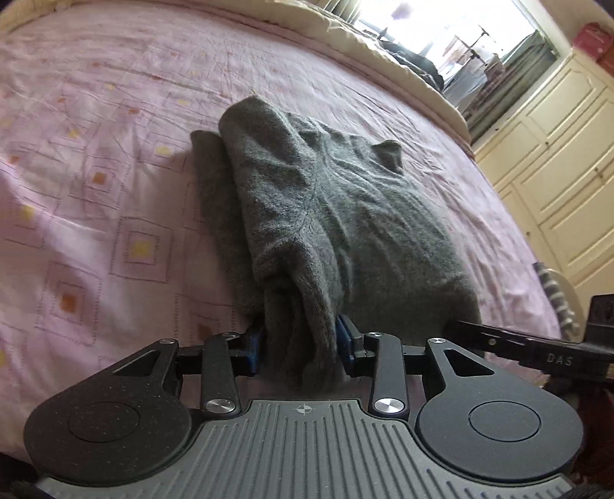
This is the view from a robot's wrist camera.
Work out how far the cream duvet @ (383, 65) is from the camera's viewpoint.
A. 147.0 cm B. 104.1 cm C. 207.5 cm D. 73.7 cm

D

Work out how far the pink patterned bedspread @ (114, 214) is from the camera's viewpoint.
A. 7.8 cm B. 13.6 cm

B

Work out how far the grey knit garment @ (326, 214) is from the camera's viewpoint.
A. 32.6 cm B. 22.8 cm C. 46.6 cm D. 15.9 cm

D

Work out how far pixel (348, 281) is from the camera's viewpoint.
A. 14.9 cm B. 8.2 cm C. 27.0 cm

A

Work out how far pixel (459, 232) is from the camera's viewpoint.
A. 37.7 cm B. 23.2 cm

A

Work out how far pixel (245, 54) is from the camera's viewpoint.
A. 22.1 cm B. 37.2 cm C. 13.1 cm

B

How far is it from the grey knit garment @ (326, 214) over to the cream duvet @ (383, 65)?
A. 86.0 cm B. 59.8 cm

A

